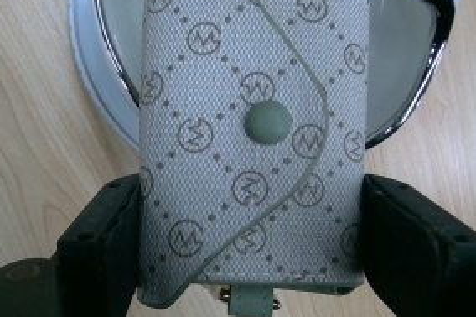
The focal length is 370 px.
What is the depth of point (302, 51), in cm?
8.6
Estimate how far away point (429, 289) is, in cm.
6.8
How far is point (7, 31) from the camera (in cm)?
17.4
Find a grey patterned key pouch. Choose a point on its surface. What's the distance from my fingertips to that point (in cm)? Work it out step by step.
Where the fingertips would meet: at (249, 197), depth ~ 11.2 cm
Grey patterned key pouch: at (257, 41), depth ~ 8.5 cm
Forward = object depth - fingertip depth = 8.5 - 11.2 = -2.7 cm
Right of the fingertips ~ 0.0 cm
Down from the fingertips ~ -3.8 cm
Total distance = sqrt(forward**2 + right**2 + down**2) = sqrt((-2.7)**2 + 0.0**2 + (-3.8)**2) = 4.7 cm
